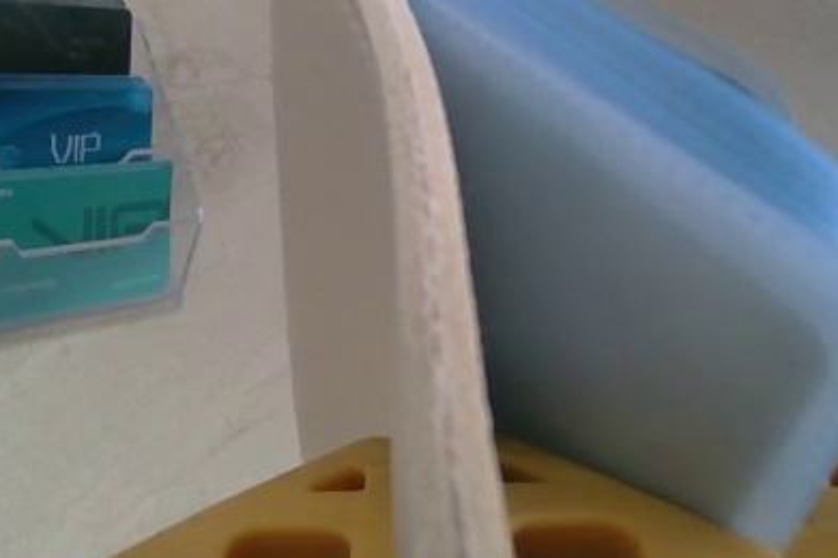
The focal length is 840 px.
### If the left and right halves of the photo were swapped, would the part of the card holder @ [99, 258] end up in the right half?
yes

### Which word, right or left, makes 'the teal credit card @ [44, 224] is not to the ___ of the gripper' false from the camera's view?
left

